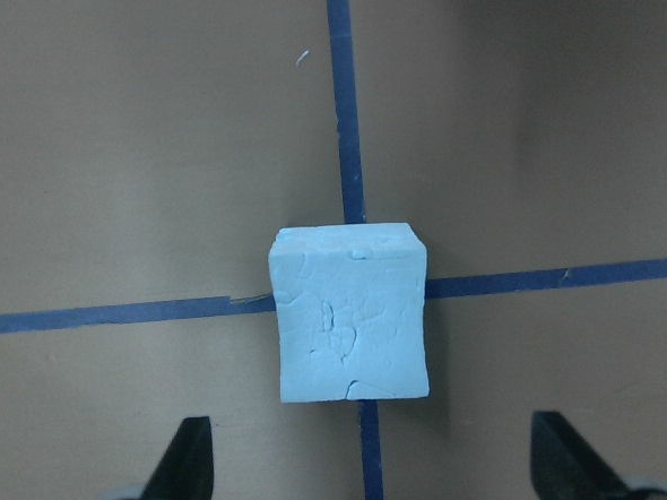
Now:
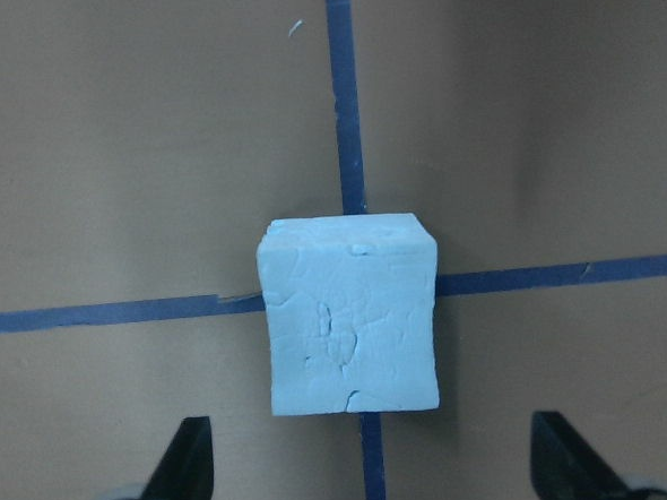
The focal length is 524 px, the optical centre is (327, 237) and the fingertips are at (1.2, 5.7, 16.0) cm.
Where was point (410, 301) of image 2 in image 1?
[403, 300]
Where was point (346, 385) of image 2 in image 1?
[346, 375]
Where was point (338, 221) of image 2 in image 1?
[340, 229]
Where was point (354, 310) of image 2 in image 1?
[354, 308]
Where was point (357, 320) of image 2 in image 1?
[356, 317]
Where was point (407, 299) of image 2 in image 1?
[400, 298]
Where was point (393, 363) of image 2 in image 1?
[388, 356]
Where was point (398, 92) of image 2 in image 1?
[394, 114]
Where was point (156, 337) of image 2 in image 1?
[174, 335]
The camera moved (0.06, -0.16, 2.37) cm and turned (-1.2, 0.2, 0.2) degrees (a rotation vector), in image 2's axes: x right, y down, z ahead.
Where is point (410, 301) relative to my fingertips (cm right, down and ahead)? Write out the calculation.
Match in image 1: (403, 300)
Lens distortion: small
Without the rotation = (403, 300) rotated by (1.2, -0.2, -0.2) degrees = (401, 289)
Shift in y = 289 - 301 = -12 px
Pixels from centre = 289 - 237 = 52 px
Depth = (focal length · move down - pixels from centre · move ahead) / shift = (524 · (-0.16) - 52 · 2.37) / (-12) = (-83.84 - 123.24) / (-12) = -207.08 / (-12) = 17.3 cm
Right of the camera = (x - centre x) · depth / focal length = (410 - 327) · 17.3 / 524 = 2.7 cm
Down from the camera = (y - centre y) · depth / focal length = (301 - 237) · 17.3 / 524 = 2.1 cm
Offset = (right, down, depth) - fingertips = (2.7, 2.1, 17.3) - (1.2, 5.7, 16.0) = (1.5, -3.6, 1.3) cm
Between the fingers? no
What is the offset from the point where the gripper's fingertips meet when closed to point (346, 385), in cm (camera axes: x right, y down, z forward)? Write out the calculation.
Match in image 1: (346, 375)
Lens distortion: small
Without the rotation = (346, 375) rotated by (1.2, -0.2, -0.2) degrees = (345, 363)
Shift in y = 363 - 385 = -22 px
Pixels from centre = 363 - 237 = 126 px
Depth = (focal length · move down - pixels from centre · move ahead) / shift = (524 · (-0.16) - 126 · 2.37) / (-22) = (-83.84 - 298.62) / (-22) = -382.46 / (-22) = 17.4 cm
Right of the camera = (x - centre x) · depth / focal length = (346 - 327) · 17.4 / 524 = 0.6 cm
Down from the camera = (y - centre y) · depth / focal length = (385 - 237) · 17.4 / 524 = 4.9 cm
Offset = (right, down, depth) - fingertips = (0.6, 4.9, 17.4) - (1.2, 5.7, 16.0) = (-0.6, -0.8, 1.4) cm
Between the fingers? maybe
